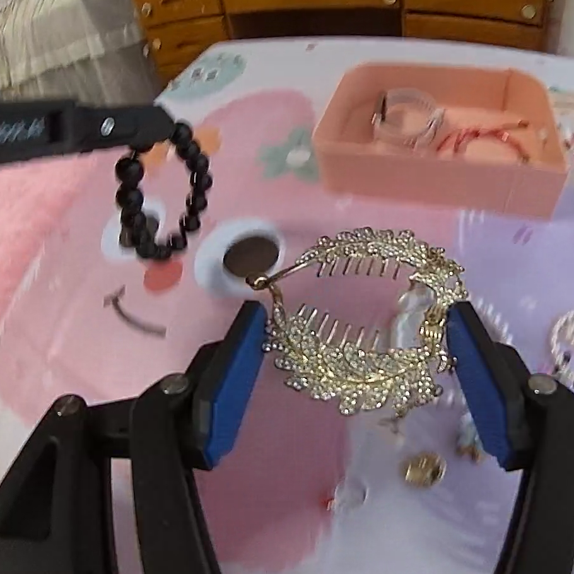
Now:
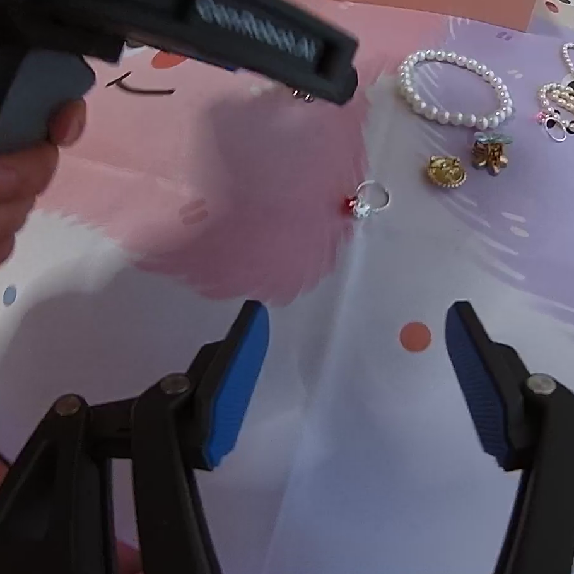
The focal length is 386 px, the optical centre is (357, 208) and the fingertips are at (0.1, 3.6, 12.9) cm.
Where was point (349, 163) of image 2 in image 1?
[331, 451]
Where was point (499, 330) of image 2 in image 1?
out of view
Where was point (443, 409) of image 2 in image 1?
out of view
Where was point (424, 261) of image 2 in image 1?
[393, 553]
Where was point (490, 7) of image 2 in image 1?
[509, 194]
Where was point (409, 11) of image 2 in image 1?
[415, 206]
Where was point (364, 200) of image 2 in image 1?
[342, 499]
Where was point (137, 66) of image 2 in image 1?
[130, 280]
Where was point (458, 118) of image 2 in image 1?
[448, 400]
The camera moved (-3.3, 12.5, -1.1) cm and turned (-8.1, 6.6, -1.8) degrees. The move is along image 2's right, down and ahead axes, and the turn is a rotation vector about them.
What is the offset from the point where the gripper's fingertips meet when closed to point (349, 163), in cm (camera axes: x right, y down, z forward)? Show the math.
Match in image 1: (331, 451)
Lens distortion: too large to triangulate
Depth by eye: about 19.4 cm
Right of the camera = (x - centre x) * depth / focal length = (349 - 357) * 19.4 / 386 = -0.4 cm
Down from the camera = (y - centre y) * depth / focal length = (163 - 208) * 19.4 / 386 = -2.3 cm
Offset = (right, down, depth) - fingertips = (-0.4, -2.3, 19.4) - (0.1, 3.6, 12.9) = (-0.5, -5.9, 6.5) cm
Between the fingers? no
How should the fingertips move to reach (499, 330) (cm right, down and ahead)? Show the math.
Match in image 1: out of view, so can't triangulate
Depth by eye: about 14.7 cm
Right of the camera: about 5.9 cm
Down from the camera: about 5.1 cm
Offset = (right, down, depth) - fingertips = (5.9, 5.1, 14.7) - (0.1, 3.6, 12.9) = (5.8, 1.5, 1.8) cm
Between the fingers? no
